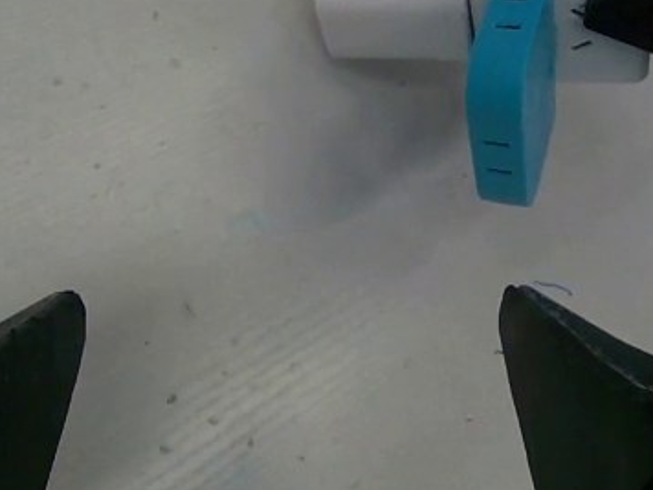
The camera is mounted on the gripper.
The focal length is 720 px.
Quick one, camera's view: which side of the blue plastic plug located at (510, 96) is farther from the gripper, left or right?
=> right
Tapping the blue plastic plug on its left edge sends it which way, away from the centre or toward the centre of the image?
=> away from the centre
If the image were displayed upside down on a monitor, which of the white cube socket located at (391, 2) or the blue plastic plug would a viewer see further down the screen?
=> the white cube socket
